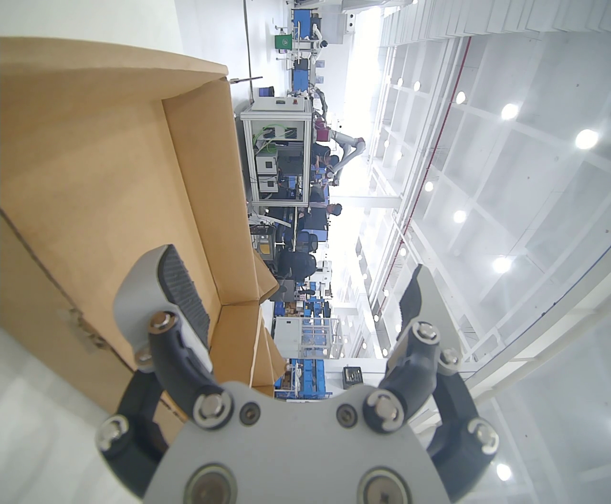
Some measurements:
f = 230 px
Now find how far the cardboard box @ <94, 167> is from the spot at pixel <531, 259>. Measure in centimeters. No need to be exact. 296 centimeters
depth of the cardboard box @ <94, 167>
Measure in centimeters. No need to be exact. 14 centimeters
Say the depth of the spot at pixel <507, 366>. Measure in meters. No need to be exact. 1.97 meters
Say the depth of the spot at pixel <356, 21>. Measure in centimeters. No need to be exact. 409 centimeters
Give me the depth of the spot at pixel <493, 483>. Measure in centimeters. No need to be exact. 209 centimeters
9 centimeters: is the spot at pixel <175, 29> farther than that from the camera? yes
